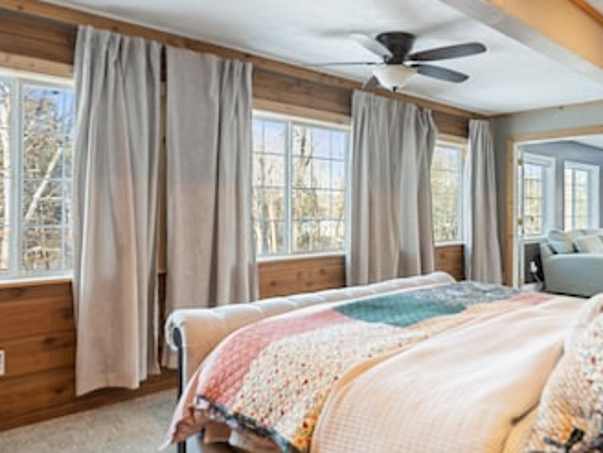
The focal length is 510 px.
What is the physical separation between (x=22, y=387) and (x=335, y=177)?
115 inches

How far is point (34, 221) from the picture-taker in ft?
10.4

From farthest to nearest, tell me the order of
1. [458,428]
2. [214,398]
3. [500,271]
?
[500,271]
[214,398]
[458,428]

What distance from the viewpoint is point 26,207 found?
3.15 metres

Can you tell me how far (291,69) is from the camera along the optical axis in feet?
13.8

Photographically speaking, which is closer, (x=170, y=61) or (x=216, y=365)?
(x=216, y=365)

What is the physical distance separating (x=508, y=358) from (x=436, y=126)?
4.28 meters

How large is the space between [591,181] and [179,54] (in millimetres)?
8303

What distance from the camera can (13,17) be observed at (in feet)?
9.74

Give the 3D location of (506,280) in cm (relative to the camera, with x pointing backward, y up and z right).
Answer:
(-613, -65, 249)

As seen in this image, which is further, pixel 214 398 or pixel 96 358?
pixel 96 358

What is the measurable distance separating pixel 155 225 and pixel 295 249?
1410 mm

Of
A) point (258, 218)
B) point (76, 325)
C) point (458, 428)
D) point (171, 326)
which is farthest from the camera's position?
point (258, 218)

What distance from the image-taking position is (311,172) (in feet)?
15.2

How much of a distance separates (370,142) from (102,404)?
3.03m

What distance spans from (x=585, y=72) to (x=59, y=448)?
369 centimetres

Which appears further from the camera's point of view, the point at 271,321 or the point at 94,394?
the point at 94,394

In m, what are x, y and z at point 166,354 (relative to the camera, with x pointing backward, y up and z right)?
(-3.52, -0.84, -0.89)

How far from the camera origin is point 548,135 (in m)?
5.71

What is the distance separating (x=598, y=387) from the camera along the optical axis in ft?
3.41

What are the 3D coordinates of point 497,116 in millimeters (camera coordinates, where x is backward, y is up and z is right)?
(-6154, 1352, 2421)

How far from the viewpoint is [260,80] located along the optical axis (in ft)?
13.5

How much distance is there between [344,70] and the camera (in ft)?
14.3
